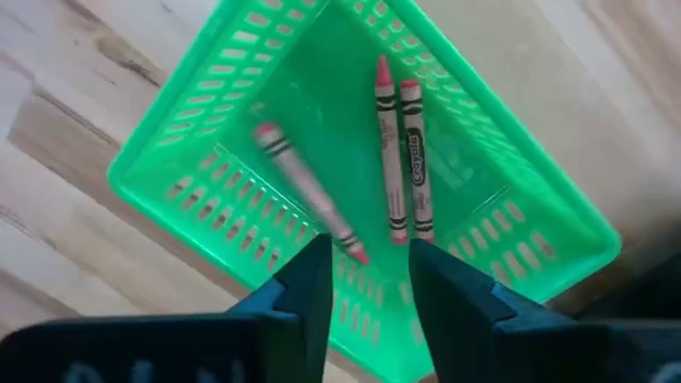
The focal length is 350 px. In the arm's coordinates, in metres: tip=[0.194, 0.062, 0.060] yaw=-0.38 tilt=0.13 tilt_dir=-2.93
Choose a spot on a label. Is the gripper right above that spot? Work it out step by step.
Label: at (415, 137)
Spot straight below the gripper: (383, 177)
Error right in the picture ≈ 0.014 m
Error up in the picture ≈ 0.019 m
Picture right, in the arm's axes = (cos(yaw), sin(yaw)) = (cos(-0.38), sin(-0.38)) = (0.929, -0.371)
Picture up, in the arm's axes = (-sin(yaw), cos(yaw)) = (0.371, 0.929)
Move = error right * picture right + error up * picture up = 0.014 * (0.929, -0.371) + 0.019 * (0.371, 0.929) = (0.020, 0.012) m
Goal = tip + move = (0.194, 0.062) + (0.020, 0.012) = (0.214, 0.074) m
Distance to move = sqrt(0.020^2 + 0.012^2) = 0.023 m
Lined up (within 0.02 m)? 0.023 >= 0.02, so no
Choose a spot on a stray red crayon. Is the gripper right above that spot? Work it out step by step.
Stray red crayon: at (272, 142)
Spot straight below the gripper: (383, 177)
Error right in the picture ≈ -0.053 m
Error up in the picture ≈ 0.016 m
Picture right, in the arm's axes = (cos(yaw), sin(yaw)) = (cos(-0.38), sin(-0.38)) = (0.929, -0.371)
Picture up, in the arm's axes = (-sin(yaw), cos(yaw)) = (0.371, 0.929)
Move = error right * picture right + error up * picture up = -0.053 * (0.929, -0.371) + 0.016 * (0.371, 0.929) = (-0.043, 0.035) m
Goal = tip + move = (0.194, 0.062) + (-0.043, 0.035) = (0.151, 0.097) m
Distance to move = sqrt((-0.043)^2 + 0.035^2) = 0.055 m
Lined up (within 0.02 m)? 0.055 >= 0.02, so no
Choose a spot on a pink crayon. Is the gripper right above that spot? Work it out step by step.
Pink crayon: at (386, 97)
Spot straight below the gripper: (383, 177)
Error right in the picture ≈ 0.000 m
Error up in the picture ≈ 0.038 m
Picture right, in the arm's axes = (cos(yaw), sin(yaw)) = (cos(-0.38), sin(-0.38)) = (0.929, -0.371)
Picture up, in the arm's axes = (-sin(yaw), cos(yaw)) = (0.371, 0.929)
Move = error right * picture right + error up * picture up = 0.000 * (0.929, -0.371) + 0.038 * (0.371, 0.929) = (0.014, 0.035) m
Goal = tip + move = (0.194, 0.062) + (0.014, 0.035) = (0.208, 0.097) m
Distance to move = sqrt(0.014^2 + 0.035^2) = 0.038 m
Lined up (within 0.02 m)? 0.038 >= 0.02, so no
